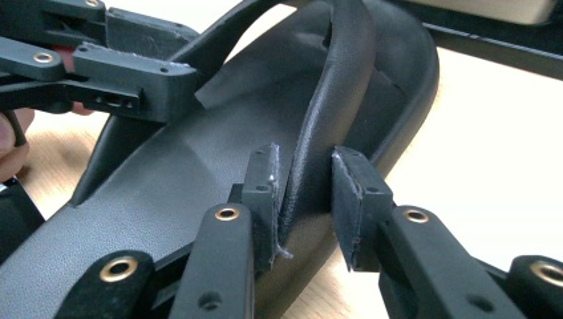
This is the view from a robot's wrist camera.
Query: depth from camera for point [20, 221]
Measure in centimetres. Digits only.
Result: 16.1
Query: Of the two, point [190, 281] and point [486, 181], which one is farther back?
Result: point [486, 181]
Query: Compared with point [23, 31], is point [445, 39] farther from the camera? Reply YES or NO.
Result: YES
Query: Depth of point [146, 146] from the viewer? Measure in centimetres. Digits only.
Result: 13.4
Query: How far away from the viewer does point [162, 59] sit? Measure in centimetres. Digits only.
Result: 13.2
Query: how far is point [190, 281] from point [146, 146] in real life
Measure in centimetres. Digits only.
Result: 10.0
